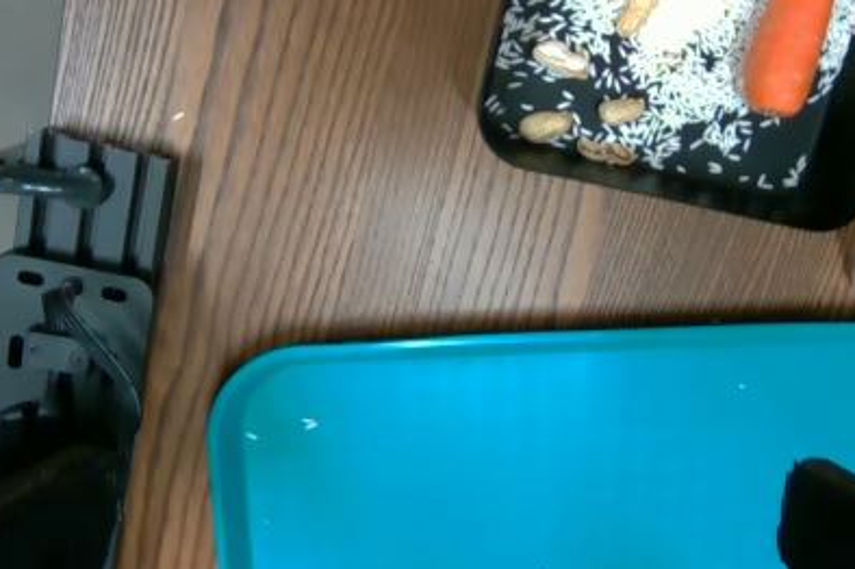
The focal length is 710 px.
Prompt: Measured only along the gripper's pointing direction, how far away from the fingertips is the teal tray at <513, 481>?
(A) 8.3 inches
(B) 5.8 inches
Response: (A)

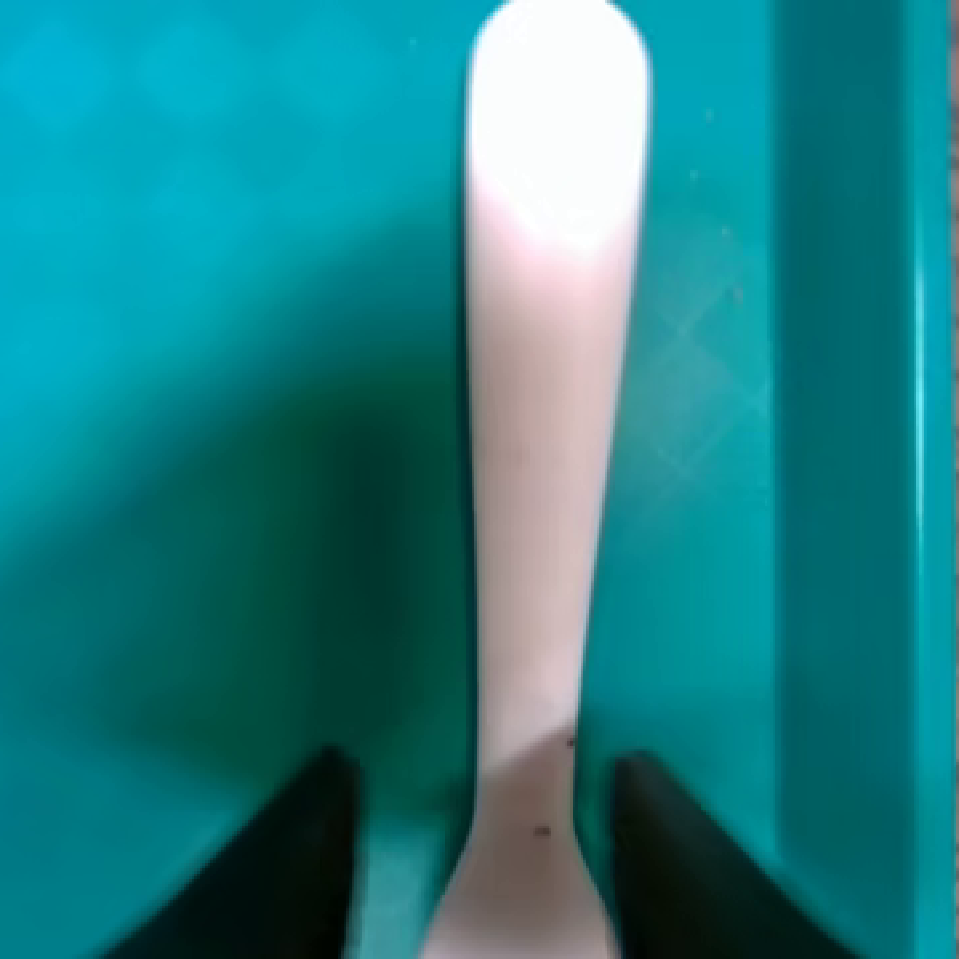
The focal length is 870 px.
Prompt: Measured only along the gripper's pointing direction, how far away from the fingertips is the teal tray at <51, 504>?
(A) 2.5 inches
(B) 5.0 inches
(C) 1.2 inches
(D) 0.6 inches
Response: (C)

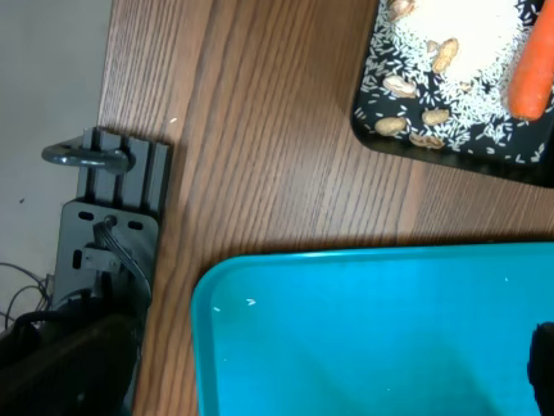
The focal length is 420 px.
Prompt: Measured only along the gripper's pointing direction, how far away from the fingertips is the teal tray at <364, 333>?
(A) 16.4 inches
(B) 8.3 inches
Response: (B)

